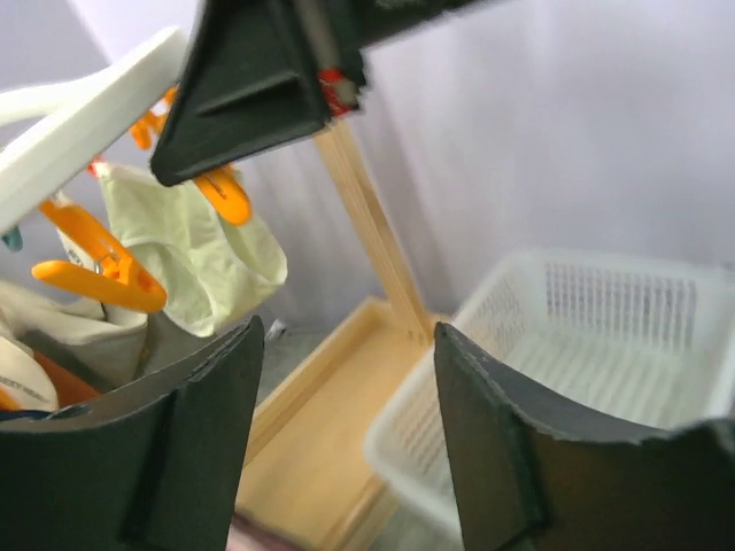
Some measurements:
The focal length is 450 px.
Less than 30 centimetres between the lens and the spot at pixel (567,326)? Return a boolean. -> false
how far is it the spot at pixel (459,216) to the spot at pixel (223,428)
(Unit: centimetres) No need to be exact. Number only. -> 56
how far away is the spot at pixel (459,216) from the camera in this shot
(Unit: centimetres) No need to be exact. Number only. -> 63
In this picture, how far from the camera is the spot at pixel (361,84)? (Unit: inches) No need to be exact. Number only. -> 7
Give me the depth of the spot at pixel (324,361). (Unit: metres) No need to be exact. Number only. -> 0.68
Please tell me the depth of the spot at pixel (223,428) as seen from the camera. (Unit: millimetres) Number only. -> 111
